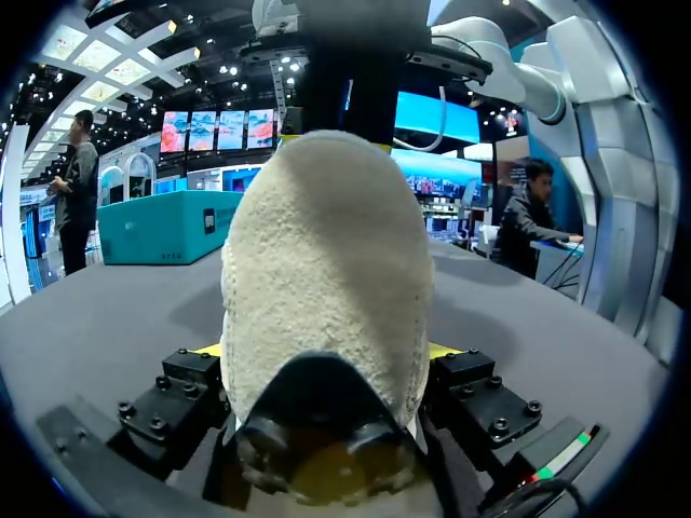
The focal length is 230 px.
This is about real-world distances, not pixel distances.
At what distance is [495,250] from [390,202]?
64.64 inches

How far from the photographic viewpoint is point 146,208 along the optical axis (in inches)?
12.54

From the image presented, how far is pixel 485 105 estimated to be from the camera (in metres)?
3.03

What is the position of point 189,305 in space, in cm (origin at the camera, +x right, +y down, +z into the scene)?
(-16.9, 5.3, 21.5)

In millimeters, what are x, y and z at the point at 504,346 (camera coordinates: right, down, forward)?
(139, 74, 144)

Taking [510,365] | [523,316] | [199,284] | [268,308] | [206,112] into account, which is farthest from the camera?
[206,112]

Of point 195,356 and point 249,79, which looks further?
point 249,79

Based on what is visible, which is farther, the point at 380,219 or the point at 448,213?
the point at 448,213

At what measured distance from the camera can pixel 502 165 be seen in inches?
142.22

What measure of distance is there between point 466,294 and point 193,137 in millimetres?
5626

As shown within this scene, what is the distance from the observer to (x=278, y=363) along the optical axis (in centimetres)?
5.2

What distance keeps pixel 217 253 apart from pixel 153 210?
0.574 feet

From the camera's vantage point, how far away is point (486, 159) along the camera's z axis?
3713mm

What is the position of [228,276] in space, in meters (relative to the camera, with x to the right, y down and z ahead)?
(-0.031, 0.005, 0.059)

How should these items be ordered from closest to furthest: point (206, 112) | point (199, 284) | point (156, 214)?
point (199, 284) → point (156, 214) → point (206, 112)

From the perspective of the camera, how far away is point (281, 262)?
0.06 meters

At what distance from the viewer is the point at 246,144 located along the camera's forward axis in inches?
164.94

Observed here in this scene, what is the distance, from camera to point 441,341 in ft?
0.54

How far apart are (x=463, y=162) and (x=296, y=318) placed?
2891 mm

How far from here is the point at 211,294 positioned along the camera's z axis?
250mm

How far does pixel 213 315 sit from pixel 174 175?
18.080 ft

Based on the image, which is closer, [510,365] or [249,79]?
[510,365]

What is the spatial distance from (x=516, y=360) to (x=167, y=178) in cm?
581.8
